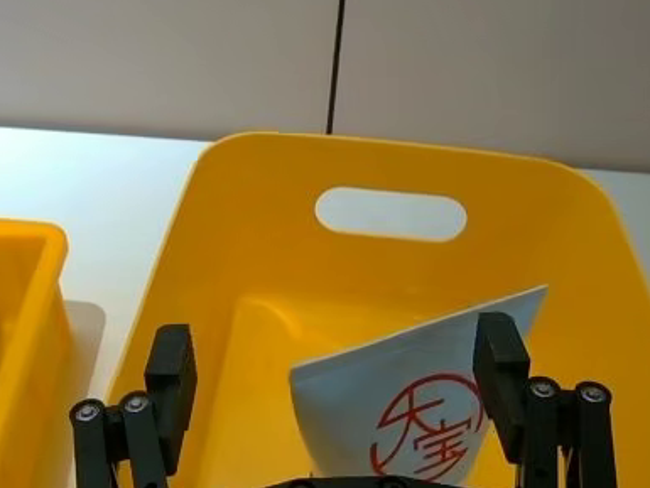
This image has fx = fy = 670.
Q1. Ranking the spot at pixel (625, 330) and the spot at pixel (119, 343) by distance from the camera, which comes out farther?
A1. spot at pixel (119, 343)

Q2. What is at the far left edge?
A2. Part of a yellow bin

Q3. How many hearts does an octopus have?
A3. Three hearts

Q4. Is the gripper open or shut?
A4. The gripper is open, with its two fingers spread apart.

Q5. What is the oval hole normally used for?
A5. It is a handle for gripping and carrying.

